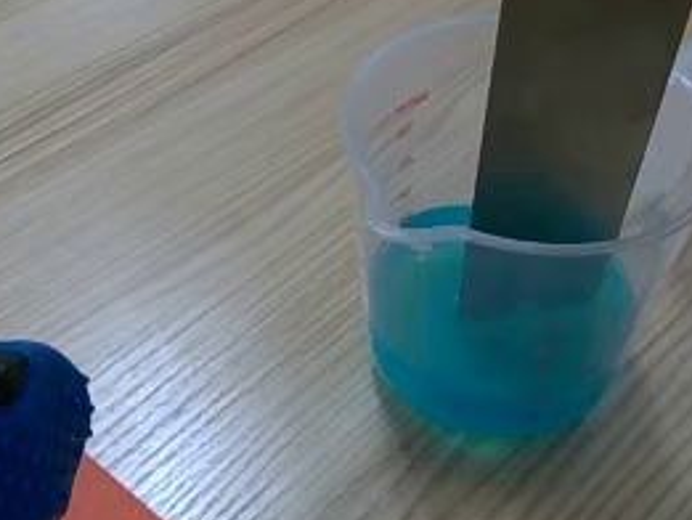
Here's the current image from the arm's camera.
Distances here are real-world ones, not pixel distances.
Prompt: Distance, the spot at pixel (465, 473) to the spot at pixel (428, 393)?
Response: About 2.4 cm

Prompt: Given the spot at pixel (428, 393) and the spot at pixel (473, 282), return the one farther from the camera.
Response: The spot at pixel (428, 393)

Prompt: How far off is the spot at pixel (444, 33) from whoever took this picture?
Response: About 28.0 cm

